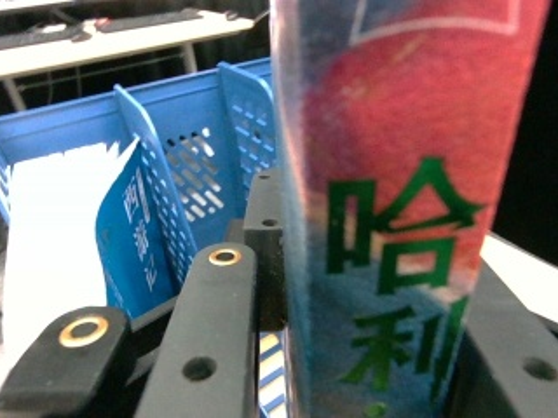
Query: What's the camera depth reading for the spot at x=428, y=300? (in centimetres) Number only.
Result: 5.4
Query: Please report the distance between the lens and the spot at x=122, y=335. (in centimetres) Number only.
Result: 6.2
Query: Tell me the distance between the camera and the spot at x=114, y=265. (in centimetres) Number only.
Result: 20.9
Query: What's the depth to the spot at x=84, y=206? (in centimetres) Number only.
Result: 20.1
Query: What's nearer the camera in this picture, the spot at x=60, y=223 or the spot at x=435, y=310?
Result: spot at x=435, y=310
